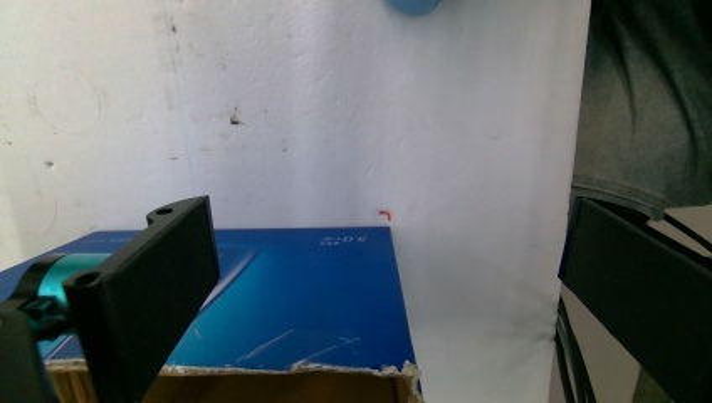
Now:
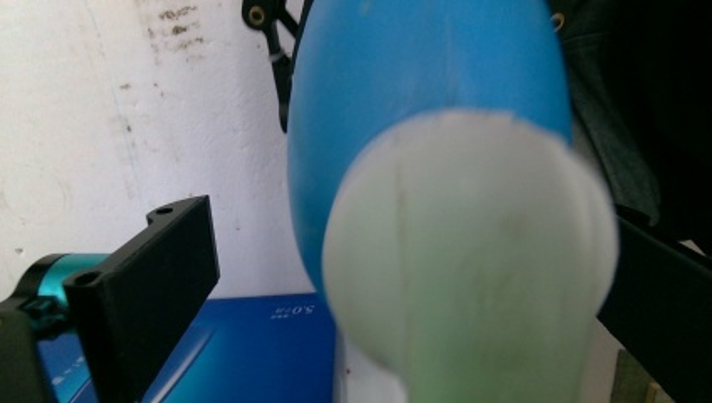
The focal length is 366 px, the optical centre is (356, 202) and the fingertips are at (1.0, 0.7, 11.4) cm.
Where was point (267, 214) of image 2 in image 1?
[319, 134]
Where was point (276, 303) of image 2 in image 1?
[323, 232]
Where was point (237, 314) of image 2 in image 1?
[281, 240]
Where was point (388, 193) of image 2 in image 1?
out of view
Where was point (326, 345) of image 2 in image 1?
[385, 268]
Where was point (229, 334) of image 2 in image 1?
[273, 258]
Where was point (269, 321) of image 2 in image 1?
[318, 247]
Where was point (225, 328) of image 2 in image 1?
[269, 251]
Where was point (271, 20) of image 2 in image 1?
out of view
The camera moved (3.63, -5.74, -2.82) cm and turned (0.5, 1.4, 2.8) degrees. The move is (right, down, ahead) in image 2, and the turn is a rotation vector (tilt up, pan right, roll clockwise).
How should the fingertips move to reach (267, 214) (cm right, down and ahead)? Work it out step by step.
Same point in image 1: (319, 134)
Lens distortion: small
Without the rotation = (319, 134) rotated by (-0.5, -1.4, -2.8) degrees = (307, 139)
Disparity in y = 139 - 214 = -75 px
Pixels from centre = 139 - 202 = -63 px
Depth = (focal length * move down - pixels from centre * move ahead) / disparity = (366 * (-5.74) - (-63) * (-2.82)) / (-75) = (-2100.84 - 177.66) / (-75) = -2278.5 / (-75) = 30.4 cm
Right of the camera = (x - centre x) * depth / focal length = (267 - 356) * 30.4 / 366 = -7.4 cm
Down from the camera = (y - centre y) * depth / focal length = (214 - 202) * 30.4 / 366 = 1.0 cm
Offset = (right, down, depth) - fingertips = (-7.4, 1.0, 30.4) - (1.0, 0.7, 11.4) = (-8.4, 0.3, 19.0) cm
Would the fingertips close on that exact spot? no
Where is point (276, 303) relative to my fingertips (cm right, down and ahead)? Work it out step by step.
Same point in image 1: (323, 232)
Lens distortion: small
Without the rotation = (323, 232) rotated by (-0.5, -1.4, -2.8) degrees = (316, 237)
Disparity in y = 237 - 303 = -66 px
Pixels from centre = 237 - 202 = 35 px
Depth = (focal length * move down - pixels from centre * move ahead) / disparity = (366 * (-5.74) - 35 * (-2.82)) / (-66) = (-2100.84 - (-98.7)) / (-66) = -2002.14 / (-66) = 30.3 cm
Right of the camera = (x - centre x) * depth / focal length = (276 - 356) * 30.3 / 366 = -6.6 cm
Down from the camera = (y - centre y) * depth / focal length = (303 - 202) * 30.3 / 366 = 8.4 cm
Offset = (right, down, depth) - fingertips = (-6.6, 8.4, 30.3) - (1.0, 0.7, 11.4) = (-7.6, 7.7, 18.9) cm
Would the fingertips close on that exact spot? no
